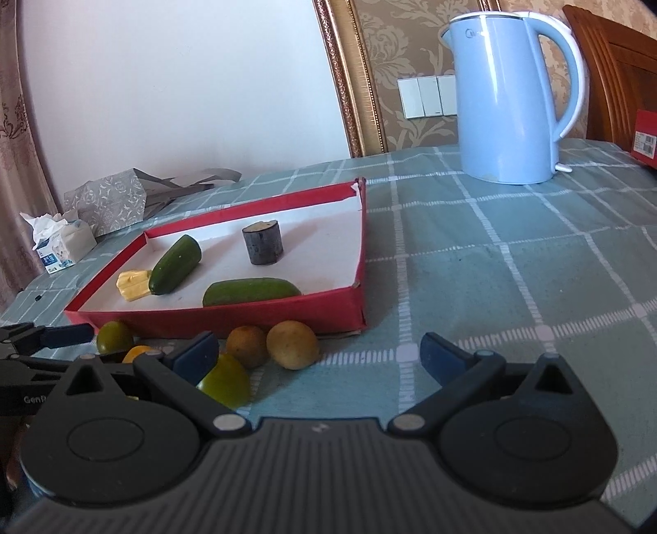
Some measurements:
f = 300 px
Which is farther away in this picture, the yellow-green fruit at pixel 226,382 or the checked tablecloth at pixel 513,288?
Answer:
checked tablecloth
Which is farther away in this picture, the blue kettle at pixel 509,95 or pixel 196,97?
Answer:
pixel 196,97
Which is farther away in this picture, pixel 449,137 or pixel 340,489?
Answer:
pixel 449,137
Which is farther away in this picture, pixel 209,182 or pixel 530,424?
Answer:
pixel 209,182
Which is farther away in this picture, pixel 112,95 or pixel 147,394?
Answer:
pixel 112,95
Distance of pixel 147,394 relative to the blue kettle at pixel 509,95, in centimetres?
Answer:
43.6
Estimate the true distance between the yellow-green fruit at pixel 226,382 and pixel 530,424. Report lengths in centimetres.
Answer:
14.1
